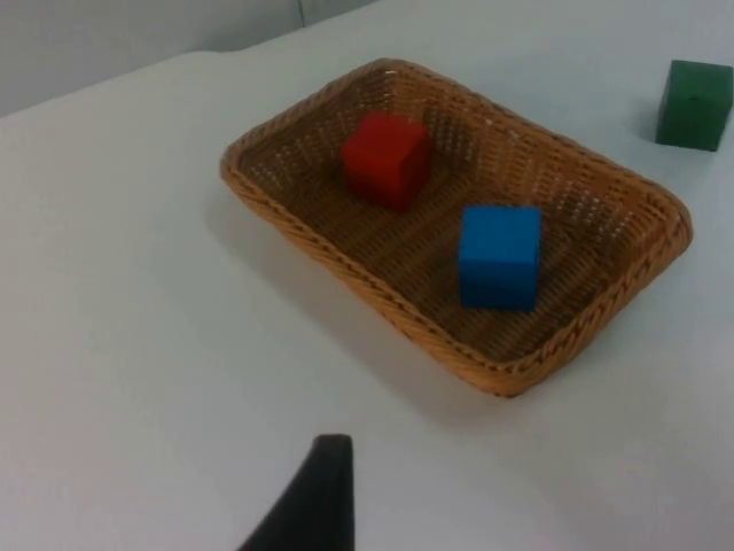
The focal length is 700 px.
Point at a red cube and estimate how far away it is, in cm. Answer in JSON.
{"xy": [385, 157], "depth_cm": 51.6}
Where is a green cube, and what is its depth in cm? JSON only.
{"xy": [696, 98], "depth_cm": 55.1}
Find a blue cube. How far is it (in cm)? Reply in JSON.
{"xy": [500, 235], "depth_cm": 45.6}
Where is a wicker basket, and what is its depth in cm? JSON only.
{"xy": [615, 229], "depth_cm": 49.7}
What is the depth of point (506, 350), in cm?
46.2
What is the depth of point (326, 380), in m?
0.47
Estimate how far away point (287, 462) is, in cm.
43.2
